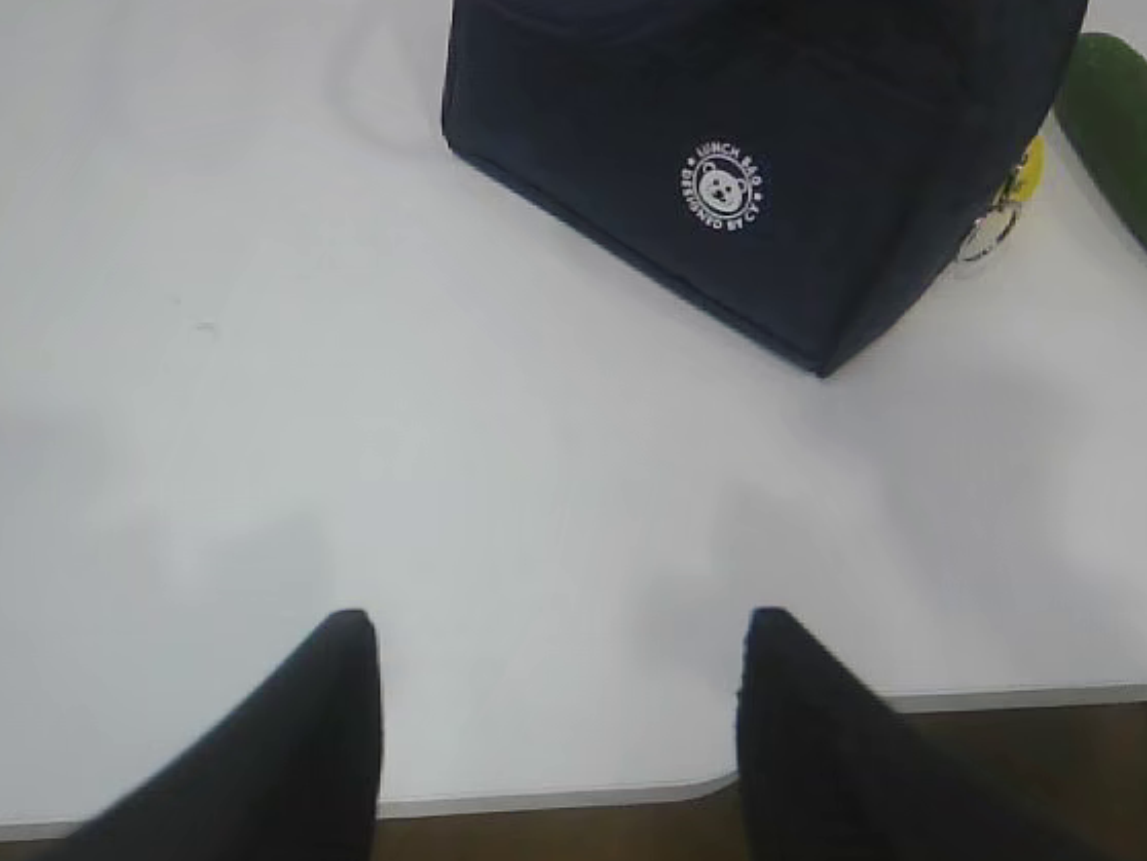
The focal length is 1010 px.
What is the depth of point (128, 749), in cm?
28.6
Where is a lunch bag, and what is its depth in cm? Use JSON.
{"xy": [786, 130], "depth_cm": 32.9}
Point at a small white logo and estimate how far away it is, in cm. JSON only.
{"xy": [718, 179], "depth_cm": 35.7}
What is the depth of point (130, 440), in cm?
34.6
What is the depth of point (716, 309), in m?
0.40
